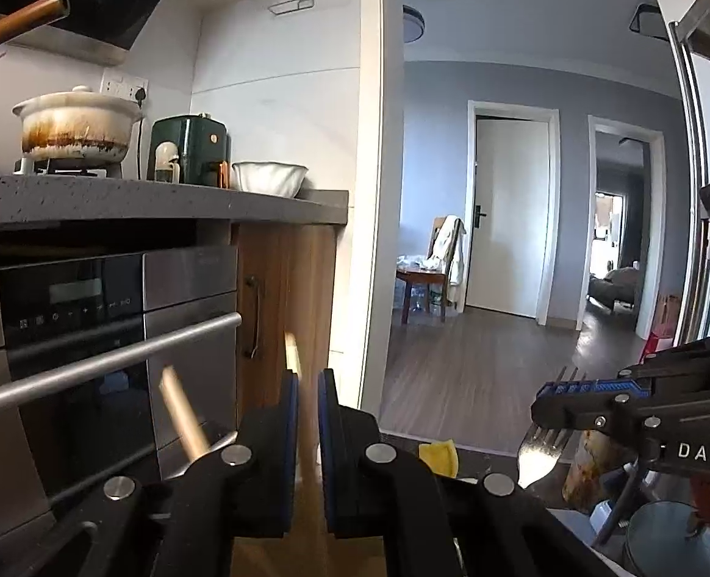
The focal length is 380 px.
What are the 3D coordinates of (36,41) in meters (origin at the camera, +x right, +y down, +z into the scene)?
(-0.722, -0.606, 0.493)

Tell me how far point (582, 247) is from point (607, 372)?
1399mm

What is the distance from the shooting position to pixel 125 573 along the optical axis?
0.147ft

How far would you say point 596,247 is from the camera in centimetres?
365.9

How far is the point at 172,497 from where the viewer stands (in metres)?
0.065

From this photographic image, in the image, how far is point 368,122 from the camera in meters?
0.911

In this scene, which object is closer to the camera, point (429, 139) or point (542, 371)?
point (542, 371)

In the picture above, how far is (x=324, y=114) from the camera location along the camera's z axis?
95.6 centimetres

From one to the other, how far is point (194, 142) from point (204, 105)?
28.6 centimetres

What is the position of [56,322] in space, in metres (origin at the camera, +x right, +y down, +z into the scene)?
(-0.300, 0.035, 0.292)

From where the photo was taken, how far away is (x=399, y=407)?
157.2 cm

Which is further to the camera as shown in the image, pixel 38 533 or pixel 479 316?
pixel 479 316

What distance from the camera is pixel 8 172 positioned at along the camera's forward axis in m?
0.548

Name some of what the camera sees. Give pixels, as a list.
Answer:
- wooden chopstick [304,441]
- metal fork [545,441]

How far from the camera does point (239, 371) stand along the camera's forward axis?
2.062ft

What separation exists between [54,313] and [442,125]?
3655mm

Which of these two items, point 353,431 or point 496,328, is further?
point 496,328
